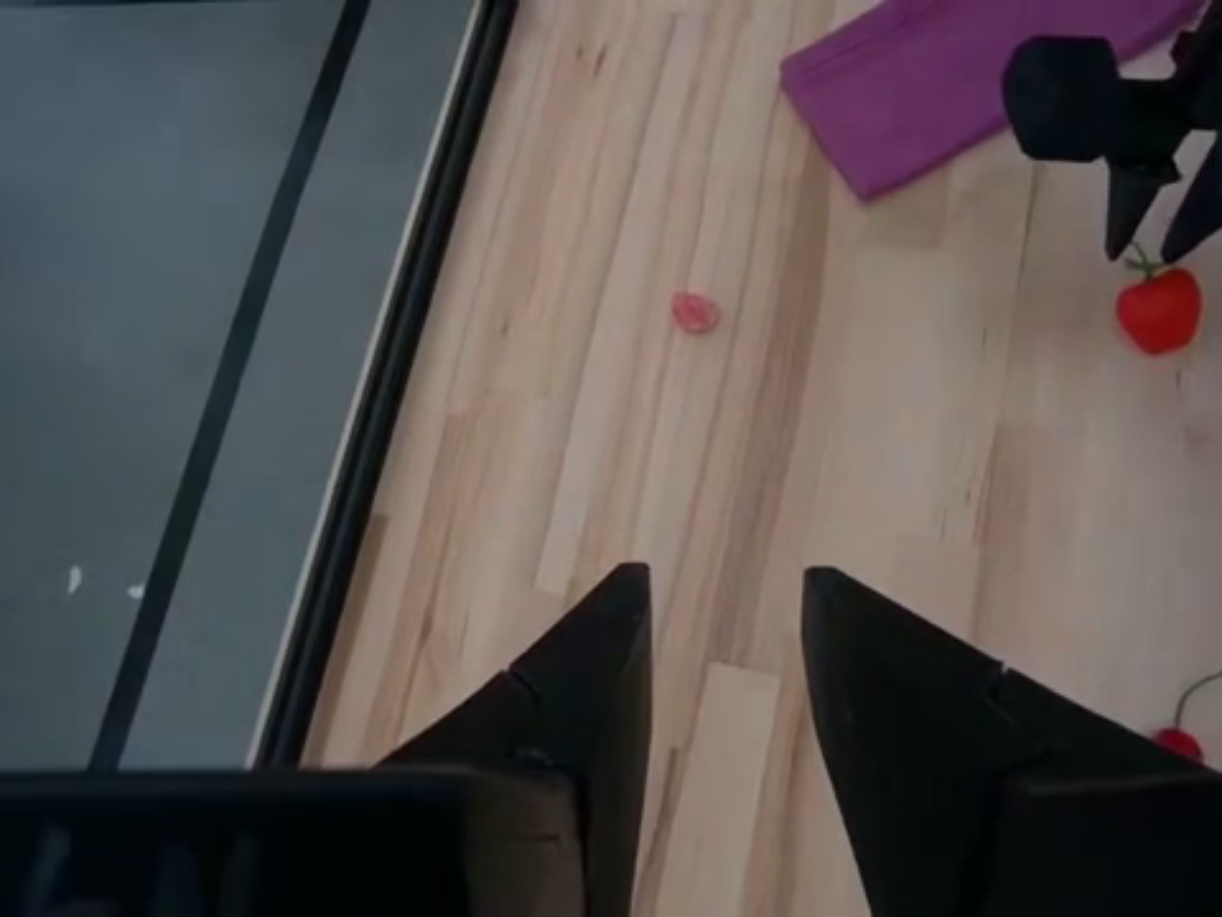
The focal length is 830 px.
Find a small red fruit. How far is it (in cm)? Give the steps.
Pixel: (1159, 304)
Endpoints: (1146, 353), (1171, 268)
Apparent size = √((1171 - 1146)² + (353 - 268)²) = 89 px
True size ≈ 4.5 cm
Depth = focal length · true size / apparent size = 830 · 4.5 / 89 = 42.0 cm
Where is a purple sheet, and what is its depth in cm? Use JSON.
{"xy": [892, 87], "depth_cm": 52.5}
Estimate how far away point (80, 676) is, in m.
1.623
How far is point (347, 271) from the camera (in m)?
1.701
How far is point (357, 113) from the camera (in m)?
1.811
